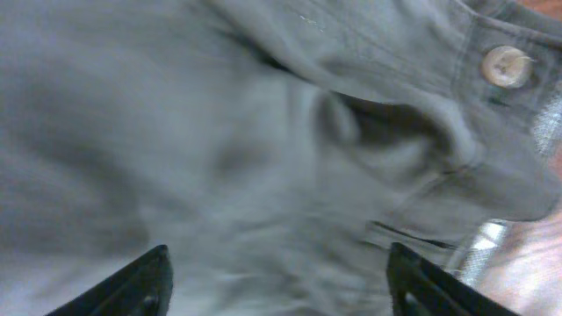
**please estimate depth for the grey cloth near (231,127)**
About 4 inches from the camera.

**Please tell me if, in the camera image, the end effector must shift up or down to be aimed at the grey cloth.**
Up, toward the grey cloth.

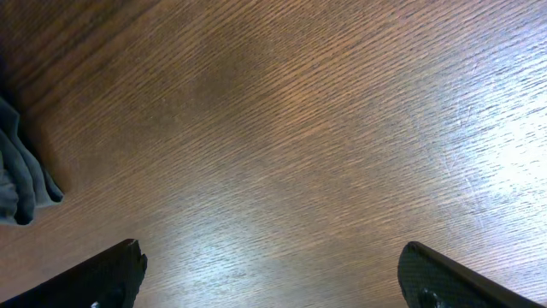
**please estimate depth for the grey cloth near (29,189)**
About 9 inches from the camera.

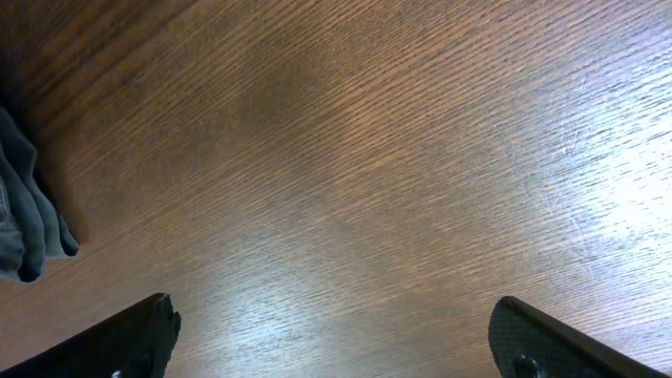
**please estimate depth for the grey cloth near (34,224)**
About 9 inches from the camera.

